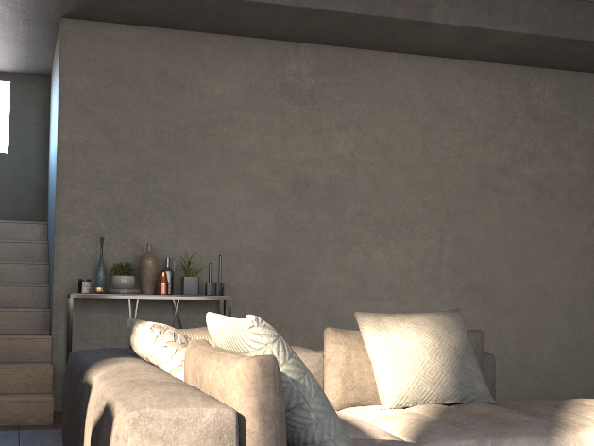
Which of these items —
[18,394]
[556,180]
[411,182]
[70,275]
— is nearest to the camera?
[18,394]

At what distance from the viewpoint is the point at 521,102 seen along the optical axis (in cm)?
702

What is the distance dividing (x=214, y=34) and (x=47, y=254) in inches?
88.6

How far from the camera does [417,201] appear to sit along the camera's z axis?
6.65m

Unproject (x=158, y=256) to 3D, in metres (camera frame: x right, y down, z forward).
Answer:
(-1.00, 0.24, 5.95)

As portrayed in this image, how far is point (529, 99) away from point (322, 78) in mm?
1817

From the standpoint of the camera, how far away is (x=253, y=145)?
246 inches

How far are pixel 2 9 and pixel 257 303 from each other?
2.73m

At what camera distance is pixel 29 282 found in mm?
6418

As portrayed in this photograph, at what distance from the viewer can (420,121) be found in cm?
671

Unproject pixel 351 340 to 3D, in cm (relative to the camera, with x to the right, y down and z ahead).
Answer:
(24, 52, 371)

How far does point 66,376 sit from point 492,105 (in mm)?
4617

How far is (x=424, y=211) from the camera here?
6.66 metres

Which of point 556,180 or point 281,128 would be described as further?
point 556,180

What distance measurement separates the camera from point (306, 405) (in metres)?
2.10

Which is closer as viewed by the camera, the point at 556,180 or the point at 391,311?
the point at 391,311

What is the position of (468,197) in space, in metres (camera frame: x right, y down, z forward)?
(1.38, -0.20, 6.80)

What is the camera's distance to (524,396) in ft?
22.4

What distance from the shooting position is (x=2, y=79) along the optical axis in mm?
7297

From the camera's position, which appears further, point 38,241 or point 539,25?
point 38,241

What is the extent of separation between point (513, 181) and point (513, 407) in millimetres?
3682

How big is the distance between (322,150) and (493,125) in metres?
1.51

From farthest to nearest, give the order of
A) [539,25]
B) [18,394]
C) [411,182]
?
[411,182] → [539,25] → [18,394]
